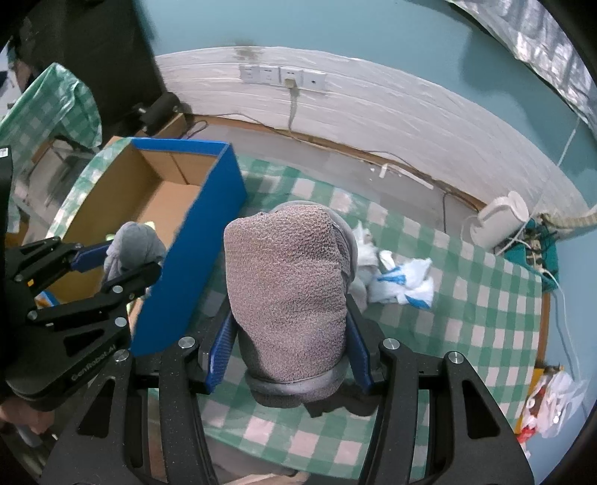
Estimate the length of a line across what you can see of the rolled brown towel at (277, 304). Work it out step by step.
True size ≈ 4.7 cm
Edges: (231, 307), (345, 300)
Size in the image = √((345 − 231)² + (307 − 300)²) = 114 px
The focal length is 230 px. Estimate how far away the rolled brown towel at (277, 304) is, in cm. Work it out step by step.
Depth = focal length × true size / size in the image = 230 × 4.7 / 114 = 9.5 cm
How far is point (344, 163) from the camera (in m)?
0.865
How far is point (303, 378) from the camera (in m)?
0.083
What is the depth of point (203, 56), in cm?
66.5
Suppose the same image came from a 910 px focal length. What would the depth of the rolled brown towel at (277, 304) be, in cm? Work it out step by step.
Depth = focal length × true size / size in the image = 910 × 4.7 / 114 = 37.5 cm
